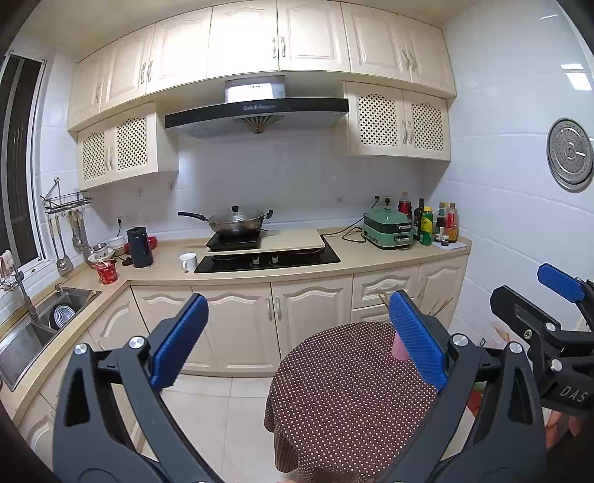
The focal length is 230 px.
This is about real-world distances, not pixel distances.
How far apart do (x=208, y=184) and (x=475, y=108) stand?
1.763 metres

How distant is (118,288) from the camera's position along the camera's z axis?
86.5cm

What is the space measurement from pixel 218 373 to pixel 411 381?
121.3 cm

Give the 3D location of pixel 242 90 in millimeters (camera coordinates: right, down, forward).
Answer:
(-278, -696, 971)

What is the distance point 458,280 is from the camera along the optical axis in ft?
3.872

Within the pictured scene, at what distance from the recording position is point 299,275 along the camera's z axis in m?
1.034

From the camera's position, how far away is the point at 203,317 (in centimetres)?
10.6

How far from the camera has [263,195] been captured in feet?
4.915

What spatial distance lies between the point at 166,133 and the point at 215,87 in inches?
16.99

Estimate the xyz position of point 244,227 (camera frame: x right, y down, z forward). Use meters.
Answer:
(-0.280, -0.012, 1.173)

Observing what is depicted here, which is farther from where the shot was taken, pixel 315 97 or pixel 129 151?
pixel 129 151

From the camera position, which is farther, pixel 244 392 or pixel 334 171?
pixel 334 171

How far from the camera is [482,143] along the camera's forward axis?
0.912 metres

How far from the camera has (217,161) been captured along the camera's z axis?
4.606 ft

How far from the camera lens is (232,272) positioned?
3.484 feet

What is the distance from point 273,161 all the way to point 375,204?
768 mm

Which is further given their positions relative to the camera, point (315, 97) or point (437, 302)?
point (437, 302)
